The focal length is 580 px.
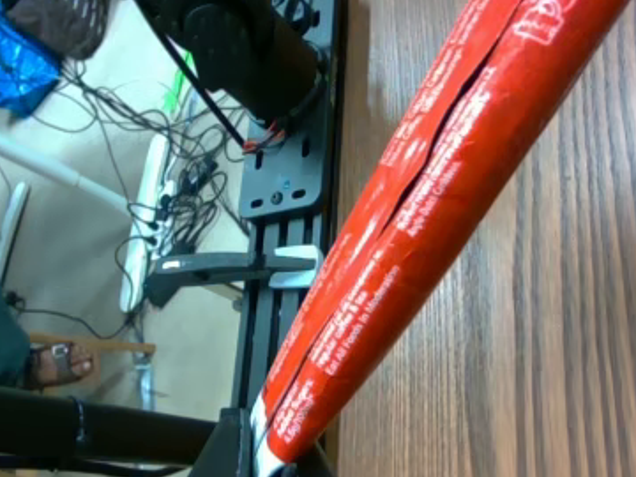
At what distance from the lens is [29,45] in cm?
240.3

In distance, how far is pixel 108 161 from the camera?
80.40 inches

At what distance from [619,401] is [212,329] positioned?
4.061ft

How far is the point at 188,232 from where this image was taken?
1.632 metres

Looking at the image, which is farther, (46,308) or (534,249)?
(46,308)

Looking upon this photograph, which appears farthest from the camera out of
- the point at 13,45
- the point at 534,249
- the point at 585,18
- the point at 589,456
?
the point at 13,45

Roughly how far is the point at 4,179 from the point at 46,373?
57.61 inches

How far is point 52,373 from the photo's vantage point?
126.9 centimetres

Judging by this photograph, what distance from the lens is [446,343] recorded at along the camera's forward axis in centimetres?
32.1

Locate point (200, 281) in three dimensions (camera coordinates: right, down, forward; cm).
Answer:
(-8.2, 3.0, 39.1)

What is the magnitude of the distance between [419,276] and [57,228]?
7.325 ft

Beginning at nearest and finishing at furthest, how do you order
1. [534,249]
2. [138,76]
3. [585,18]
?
[585,18], [534,249], [138,76]

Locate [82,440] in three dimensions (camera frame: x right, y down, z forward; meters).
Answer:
(-0.097, 0.083, 0.227)

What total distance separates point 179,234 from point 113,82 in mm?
959

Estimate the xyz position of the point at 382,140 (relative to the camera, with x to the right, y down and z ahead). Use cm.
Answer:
(4.3, -6.7, 39.4)

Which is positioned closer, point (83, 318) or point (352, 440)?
point (352, 440)

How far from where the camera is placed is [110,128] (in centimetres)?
211.7

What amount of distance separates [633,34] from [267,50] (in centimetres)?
20.3

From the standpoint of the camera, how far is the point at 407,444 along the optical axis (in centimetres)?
31.3

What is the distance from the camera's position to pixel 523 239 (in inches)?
12.53

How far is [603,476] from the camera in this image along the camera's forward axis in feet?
0.859

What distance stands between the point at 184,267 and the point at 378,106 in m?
0.175

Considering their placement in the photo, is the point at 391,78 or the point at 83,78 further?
the point at 83,78
